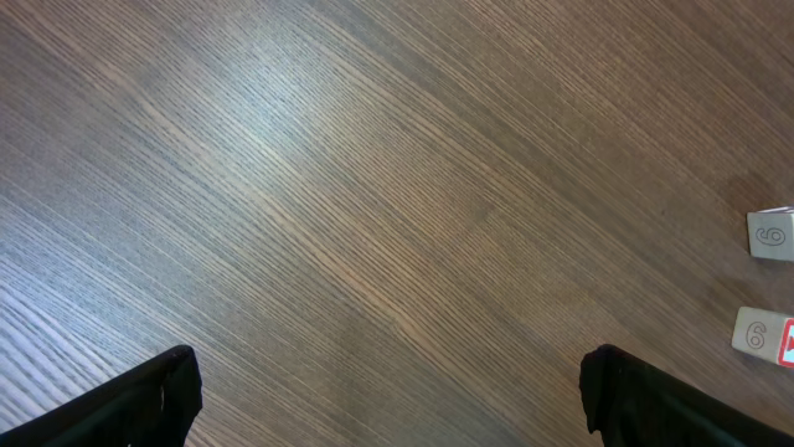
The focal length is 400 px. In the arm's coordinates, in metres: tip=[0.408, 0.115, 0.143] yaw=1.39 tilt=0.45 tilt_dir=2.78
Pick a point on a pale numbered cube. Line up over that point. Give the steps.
Pale numbered cube: pixel (771, 222)
Going straight down, the gripper lands at: (374, 275)
Gap right in the image ≈ 0.252 m
Gap up in the image ≈ 0.036 m
Image right, in the arm's axes = (cos(yaw), sin(yaw)) = (cos(1.39), sin(1.39)) = (0.180, 0.984)
Image up, in the arm's axes = (-sin(yaw), cos(yaw)) = (-0.984, 0.180)
Move = gap right × image right + gap up × image up = 0.252 × (0.180, 0.984) + 0.036 × (-0.984, 0.180) = (0.010, 0.254) m
Goal = tip + move = (0.408, 0.115) + (0.010, 0.254) = (0.418, 0.369) m
Distance to move = √(0.010² + 0.254²) = 0.254 m
Lined up before moving (within 0.02 m)? 0.254 ≥ 0.02, so no
